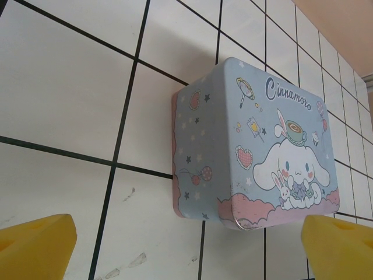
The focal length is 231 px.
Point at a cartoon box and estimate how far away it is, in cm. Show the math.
Position in the image: (257, 141)
Endpoints: (235, 58), (260, 228)
Size in pixels = √((260 - 235)² + (228 - 58)²) = 172 px
Real size ≈ 12.8 cm
Distance from the camera = focal length × real size / size in pixels = 231 × 12.8 / 172 = 17.2 cm
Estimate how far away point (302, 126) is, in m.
0.225
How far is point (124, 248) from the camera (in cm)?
17.6
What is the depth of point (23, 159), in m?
0.148
